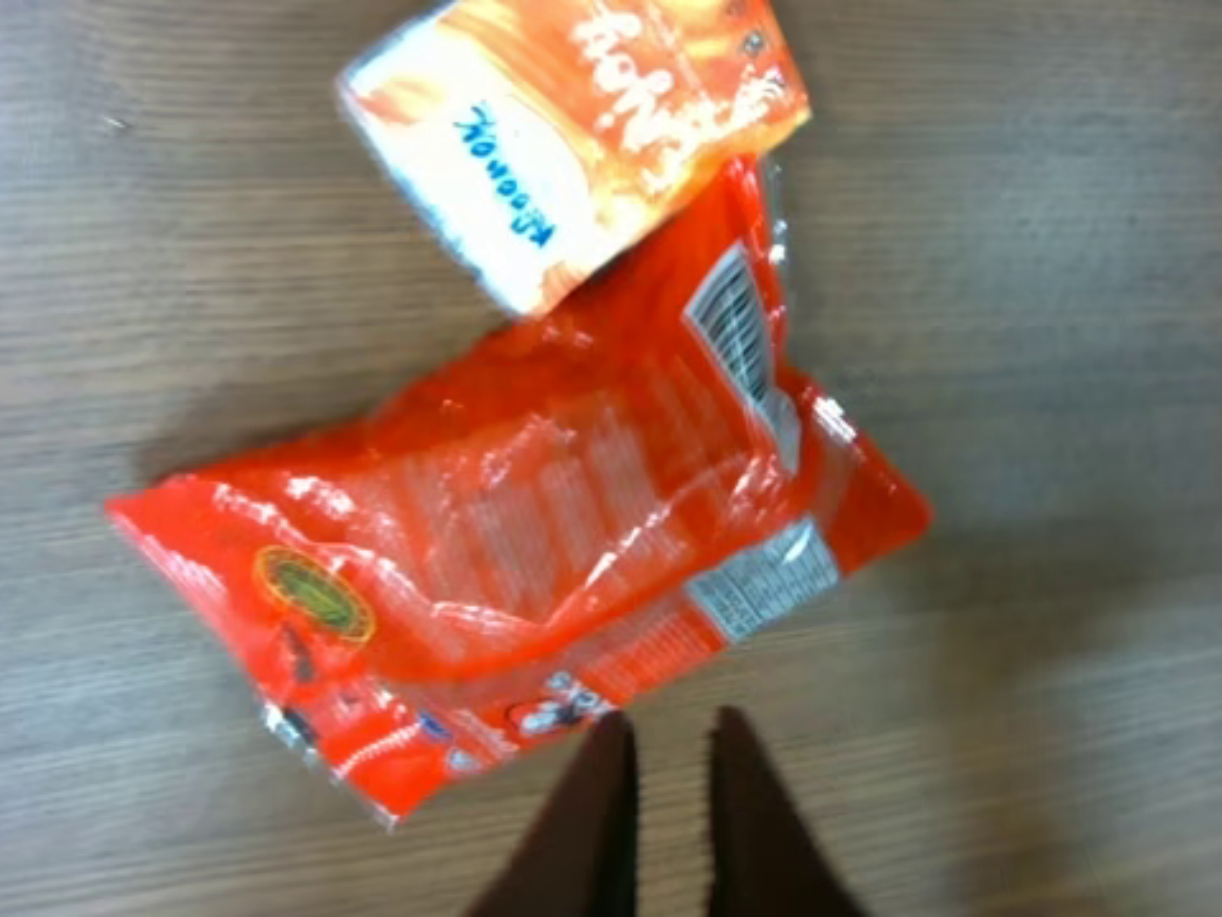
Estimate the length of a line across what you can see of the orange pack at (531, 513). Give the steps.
Physical size ≈ 14.1 cm
Opposite edges: (246, 669), (794, 370)
Size in the image = √((794 - 246)² + (669 - 370)²) = 624 px
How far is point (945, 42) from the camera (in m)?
0.18
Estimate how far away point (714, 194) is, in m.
0.16
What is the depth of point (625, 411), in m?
0.16
